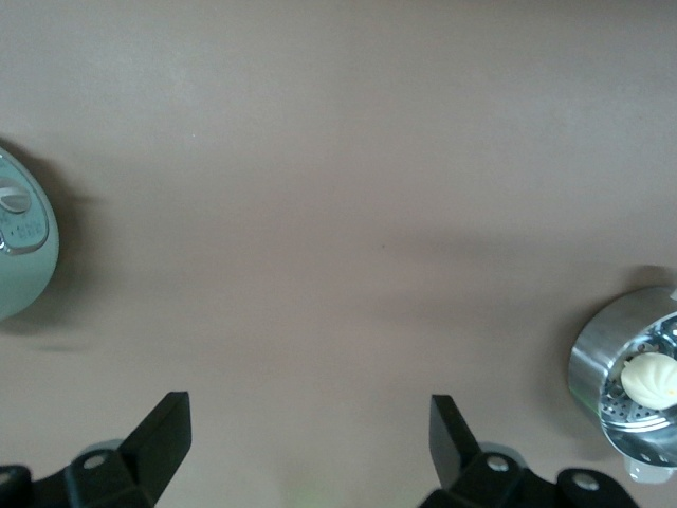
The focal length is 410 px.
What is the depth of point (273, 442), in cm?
62.3
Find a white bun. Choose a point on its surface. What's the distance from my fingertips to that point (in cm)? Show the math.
Where the fingertips would meet: at (314, 404), depth ~ 16.4 cm
White bun: at (652, 379), depth ~ 55.9 cm
Ahead = object depth - fingertip depth = 55.9 - 16.4 = 39.5 cm
Right of the fingertips ~ 44.0 cm
Down from the fingertips ~ 11.1 cm
Distance = sqrt(ahead**2 + right**2 + down**2) = sqrt(39.5**2 + 44.0**2 + 11.1**2) = 60.2 cm
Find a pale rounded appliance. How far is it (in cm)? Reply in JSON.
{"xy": [21, 249], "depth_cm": 44.3}
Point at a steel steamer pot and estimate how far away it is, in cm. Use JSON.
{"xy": [592, 376], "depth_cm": 53.7}
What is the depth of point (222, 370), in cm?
58.9
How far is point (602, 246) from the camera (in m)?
0.548
